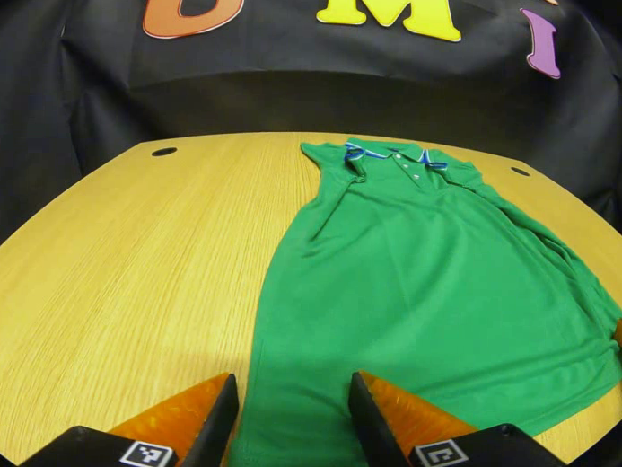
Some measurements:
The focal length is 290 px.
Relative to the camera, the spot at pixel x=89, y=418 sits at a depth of 99 millimeters.
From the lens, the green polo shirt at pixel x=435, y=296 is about 202 millimeters away.
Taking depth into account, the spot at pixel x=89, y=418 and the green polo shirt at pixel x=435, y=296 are 267 millimeters apart.
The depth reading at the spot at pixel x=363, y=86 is 568 millimeters.
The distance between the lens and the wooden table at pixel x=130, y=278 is 211 millimeters.
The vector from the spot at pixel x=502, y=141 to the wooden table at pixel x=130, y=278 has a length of 843 millimeters.
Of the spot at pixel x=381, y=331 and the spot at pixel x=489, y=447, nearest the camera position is the spot at pixel x=489, y=447.
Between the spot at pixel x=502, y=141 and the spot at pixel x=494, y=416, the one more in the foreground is the spot at pixel x=494, y=416.
